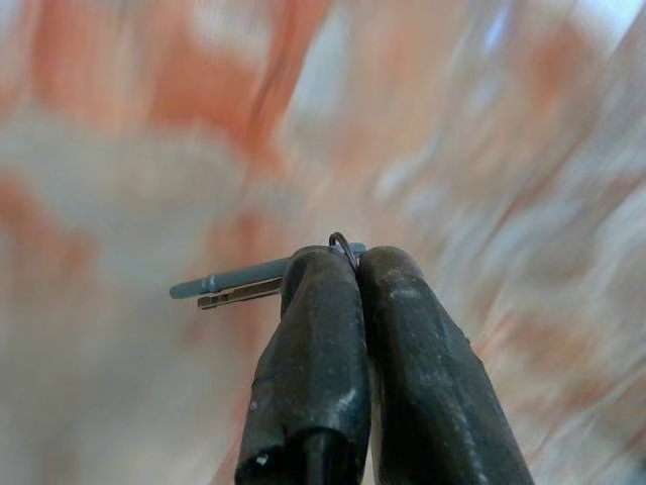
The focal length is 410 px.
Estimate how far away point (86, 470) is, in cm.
17.8
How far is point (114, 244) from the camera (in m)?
0.13
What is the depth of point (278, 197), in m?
0.14
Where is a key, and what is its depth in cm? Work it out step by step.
Location: (248, 285)
Endpoints: (228, 272), (235, 301)
Size in pixels = sqrt((235 - 228)^2 + (301 - 272)^2) = 30 px
Physical size: about 1.1 cm
Distance = focal length * physical size / size in pixels = 410 * 1.1 / 30 = 15.0 cm
